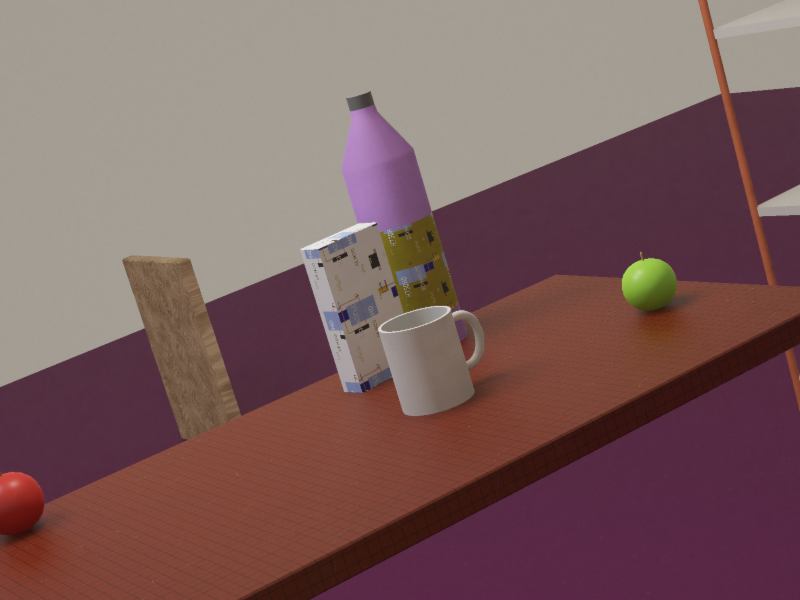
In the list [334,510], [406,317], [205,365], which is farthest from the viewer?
[205,365]

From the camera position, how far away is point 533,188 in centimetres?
693.2

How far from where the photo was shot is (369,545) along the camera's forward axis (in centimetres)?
143.9

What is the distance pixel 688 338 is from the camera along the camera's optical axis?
171.8cm

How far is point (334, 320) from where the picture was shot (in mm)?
1864

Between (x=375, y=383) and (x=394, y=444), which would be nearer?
(x=394, y=444)

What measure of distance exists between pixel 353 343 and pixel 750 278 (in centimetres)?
295.2

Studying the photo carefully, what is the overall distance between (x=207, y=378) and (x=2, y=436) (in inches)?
50.70

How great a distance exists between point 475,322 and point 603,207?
174.71 inches

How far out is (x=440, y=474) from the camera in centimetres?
153.2

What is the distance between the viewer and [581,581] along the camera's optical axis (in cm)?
300.8

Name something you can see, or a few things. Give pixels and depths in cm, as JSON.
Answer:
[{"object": "bottle", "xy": [396, 208], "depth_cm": 192.0}, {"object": "box", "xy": [354, 302], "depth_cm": 186.9}]

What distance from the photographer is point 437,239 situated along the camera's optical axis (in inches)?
77.09

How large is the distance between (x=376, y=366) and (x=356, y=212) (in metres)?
0.189

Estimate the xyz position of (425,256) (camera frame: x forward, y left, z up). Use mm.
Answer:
(1939, -30, 51)

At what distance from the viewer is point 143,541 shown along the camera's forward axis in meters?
1.593

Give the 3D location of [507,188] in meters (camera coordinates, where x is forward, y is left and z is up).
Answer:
(7.110, -0.459, 0.476)

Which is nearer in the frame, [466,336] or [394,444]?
[394,444]
